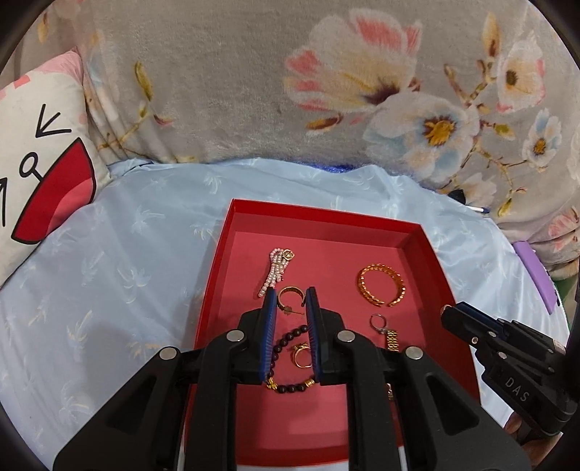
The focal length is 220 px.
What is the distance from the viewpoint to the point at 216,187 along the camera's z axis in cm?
30.1

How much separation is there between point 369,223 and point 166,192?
0.277 metres

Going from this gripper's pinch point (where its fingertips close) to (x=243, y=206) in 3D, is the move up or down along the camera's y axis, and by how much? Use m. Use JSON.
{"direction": "up", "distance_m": 0.067}

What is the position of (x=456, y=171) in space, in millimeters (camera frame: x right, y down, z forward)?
(341, -131, 349)

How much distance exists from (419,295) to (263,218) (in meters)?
0.216

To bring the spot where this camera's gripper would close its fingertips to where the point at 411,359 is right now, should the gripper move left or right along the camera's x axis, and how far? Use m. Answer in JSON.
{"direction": "right", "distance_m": 0.040}

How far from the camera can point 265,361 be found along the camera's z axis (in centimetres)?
6.7

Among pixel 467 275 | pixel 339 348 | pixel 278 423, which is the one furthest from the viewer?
pixel 467 275

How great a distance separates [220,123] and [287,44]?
0.158 m

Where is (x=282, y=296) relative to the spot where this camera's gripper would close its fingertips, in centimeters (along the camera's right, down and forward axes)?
(-0.7, 2.7, 8.6)

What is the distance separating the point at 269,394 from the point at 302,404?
0.096 feet

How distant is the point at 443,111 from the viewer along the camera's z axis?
9.88 inches

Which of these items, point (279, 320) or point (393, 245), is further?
point (393, 245)

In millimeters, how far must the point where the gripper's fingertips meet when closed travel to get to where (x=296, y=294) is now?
95

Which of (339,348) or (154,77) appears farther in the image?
(154,77)

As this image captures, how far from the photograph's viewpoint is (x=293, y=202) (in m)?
0.287

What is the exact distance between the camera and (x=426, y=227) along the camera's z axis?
0.302 meters

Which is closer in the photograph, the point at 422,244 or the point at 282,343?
the point at 282,343

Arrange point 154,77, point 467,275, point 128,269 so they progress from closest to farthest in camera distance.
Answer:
1. point 128,269
2. point 154,77
3. point 467,275

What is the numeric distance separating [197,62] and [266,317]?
1.052 feet

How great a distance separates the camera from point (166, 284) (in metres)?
0.199

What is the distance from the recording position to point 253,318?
0.090 metres

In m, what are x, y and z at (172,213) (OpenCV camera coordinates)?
(-0.151, -0.027, 0.257)

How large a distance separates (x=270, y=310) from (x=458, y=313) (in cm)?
14.0

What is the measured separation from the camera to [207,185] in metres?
0.303

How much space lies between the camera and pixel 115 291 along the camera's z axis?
177mm

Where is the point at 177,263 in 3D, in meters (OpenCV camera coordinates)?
(-0.122, 0.030, 0.218)
